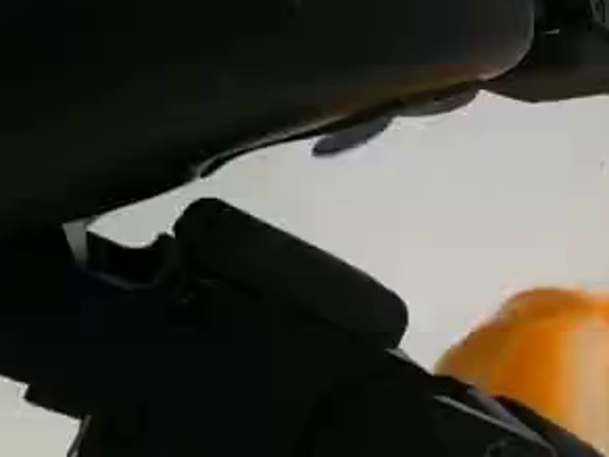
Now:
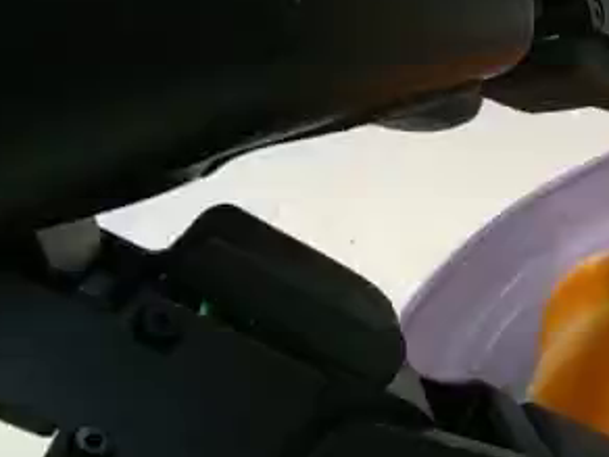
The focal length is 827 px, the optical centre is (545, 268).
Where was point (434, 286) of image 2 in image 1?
out of view
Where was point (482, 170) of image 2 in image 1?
out of view
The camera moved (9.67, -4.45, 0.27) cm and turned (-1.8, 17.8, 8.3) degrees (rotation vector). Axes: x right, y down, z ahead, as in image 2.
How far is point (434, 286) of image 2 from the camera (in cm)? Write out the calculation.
Same point in image 1: out of view, so can't triangulate
Depth: about 23.6 cm
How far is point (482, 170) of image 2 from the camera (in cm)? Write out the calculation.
Same point in image 1: out of view, so can't triangulate
Depth: about 31.7 cm
